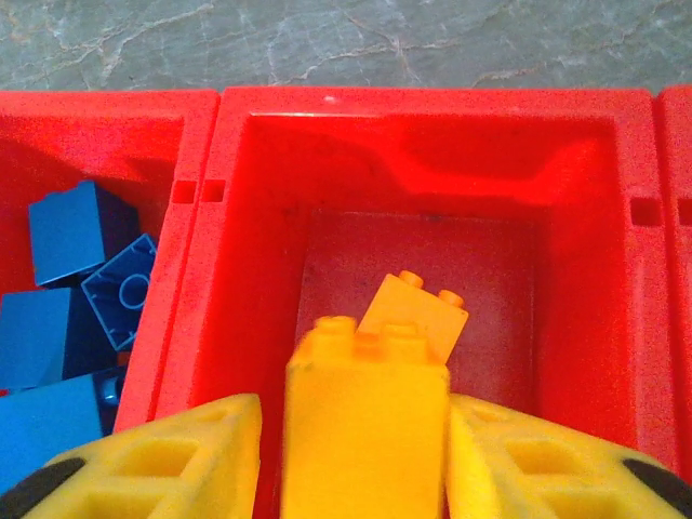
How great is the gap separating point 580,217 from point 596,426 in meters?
0.06

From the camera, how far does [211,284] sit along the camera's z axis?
0.11 m

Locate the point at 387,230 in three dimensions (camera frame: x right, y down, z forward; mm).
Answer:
(16, -11, 187)

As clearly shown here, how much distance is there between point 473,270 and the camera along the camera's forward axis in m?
0.18

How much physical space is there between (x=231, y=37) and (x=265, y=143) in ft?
0.45

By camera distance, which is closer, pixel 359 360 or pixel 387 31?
pixel 359 360

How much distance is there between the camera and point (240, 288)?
12.7 centimetres

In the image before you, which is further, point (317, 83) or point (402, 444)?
point (317, 83)

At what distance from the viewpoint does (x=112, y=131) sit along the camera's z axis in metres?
0.14

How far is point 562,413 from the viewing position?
132 millimetres

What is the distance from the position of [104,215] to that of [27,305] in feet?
0.15

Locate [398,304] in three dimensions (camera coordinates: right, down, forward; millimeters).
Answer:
(16, 16, 143)

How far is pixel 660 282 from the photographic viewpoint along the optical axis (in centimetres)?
9.6

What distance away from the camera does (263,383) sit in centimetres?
14.9

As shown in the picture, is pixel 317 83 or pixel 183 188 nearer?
pixel 183 188

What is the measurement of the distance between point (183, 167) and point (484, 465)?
0.11m

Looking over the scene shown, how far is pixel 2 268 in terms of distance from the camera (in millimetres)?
174

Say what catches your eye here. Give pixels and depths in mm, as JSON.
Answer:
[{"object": "yellow rectangular block", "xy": [366, 422], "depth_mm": 81}]
